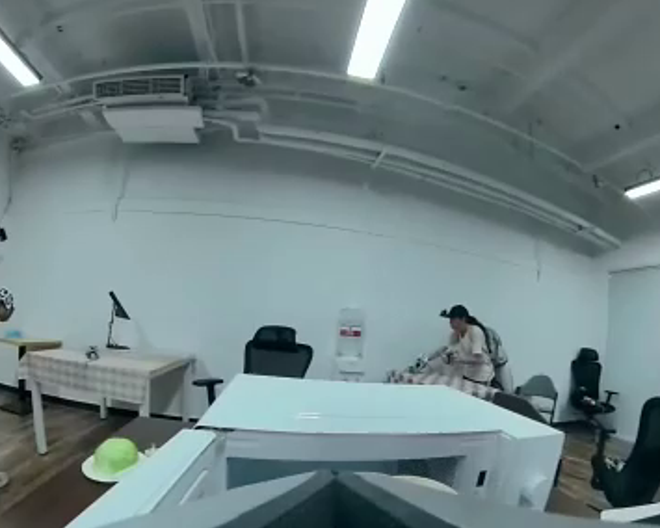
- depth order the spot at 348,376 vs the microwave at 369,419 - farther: spot at 348,376
